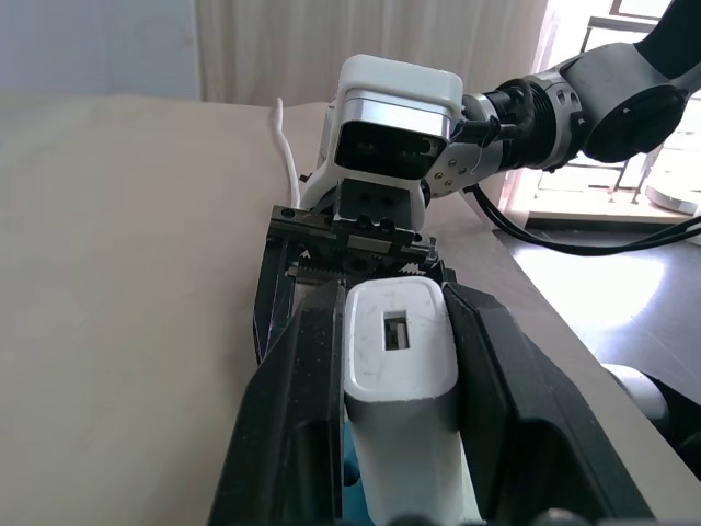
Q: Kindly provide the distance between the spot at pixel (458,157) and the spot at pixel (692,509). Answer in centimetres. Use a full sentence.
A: Going straight from the spot at pixel (458,157) to the spot at pixel (692,509) covers 19.7 cm.
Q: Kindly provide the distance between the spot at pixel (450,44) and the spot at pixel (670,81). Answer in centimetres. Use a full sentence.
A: Going straight from the spot at pixel (450,44) to the spot at pixel (670,81) covers 113.2 cm.
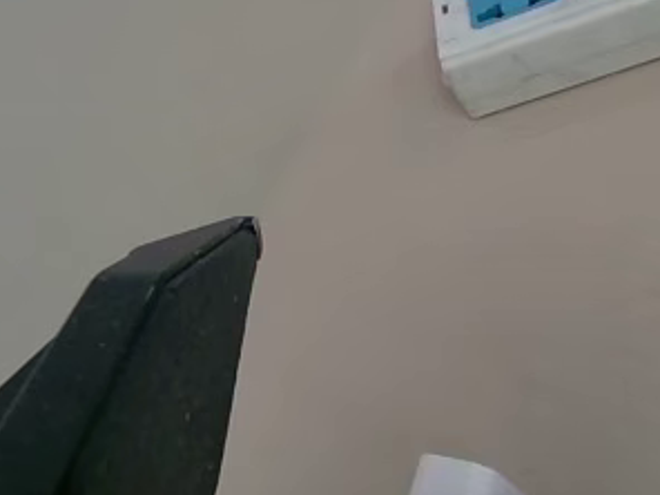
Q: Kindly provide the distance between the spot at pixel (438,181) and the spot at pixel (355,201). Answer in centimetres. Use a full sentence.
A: Going straight from the spot at pixel (438,181) to the spot at pixel (355,201) covers 3.4 cm.
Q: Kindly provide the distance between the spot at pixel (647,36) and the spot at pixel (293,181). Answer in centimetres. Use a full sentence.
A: Going straight from the spot at pixel (647,36) to the spot at pixel (293,181) covers 14.8 cm.
